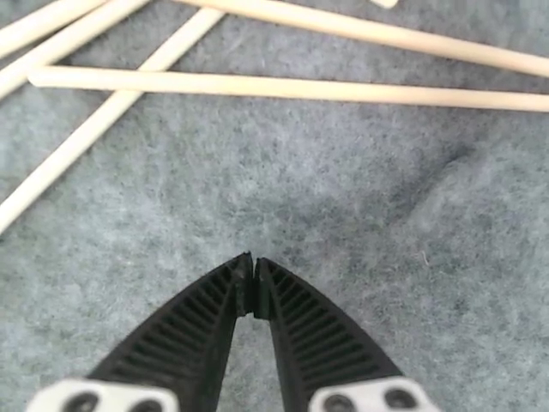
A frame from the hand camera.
How far from the surface at [217, 157] is the surface at [315, 385]?
About 7.5 centimetres
Is the surface at [356, 262] nearer the camera than the surface at [315, 385] is? Yes or no?
No
Relative to the camera, is the surface at [443, 111] nearer than the surface at [310, 360]? Yes or no?
No
What depth would a depth sensor at the camera report for the surface at [217, 157]?
About 12.7 centimetres
How far away from the viewer does the surface at [117, 324] sit?
About 13.0 centimetres
Let me know the depth of the surface at [404, 367].
About 14.6 centimetres
Kindly provide the distance between the surface at [356, 262] and the surface at [443, 111].
About 6.0 centimetres
